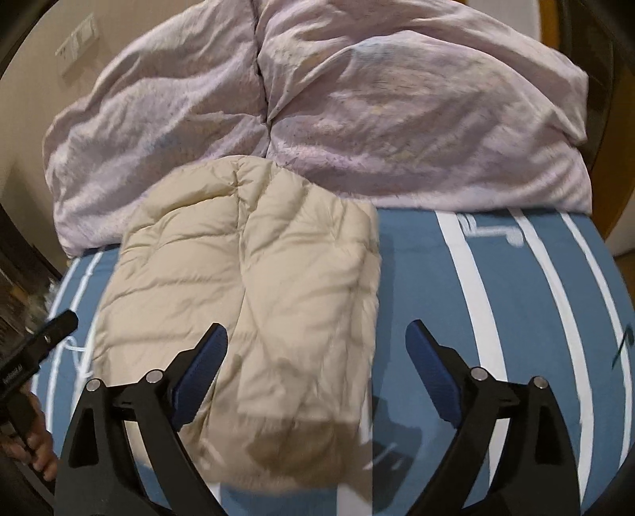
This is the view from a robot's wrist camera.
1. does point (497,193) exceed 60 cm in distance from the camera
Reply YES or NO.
NO
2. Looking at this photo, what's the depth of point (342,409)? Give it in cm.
13.0 cm
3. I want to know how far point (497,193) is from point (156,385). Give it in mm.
357 mm
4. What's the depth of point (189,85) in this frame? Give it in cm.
23.9 cm
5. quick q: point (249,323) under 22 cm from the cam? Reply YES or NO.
YES
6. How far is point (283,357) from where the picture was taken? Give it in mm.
133 mm
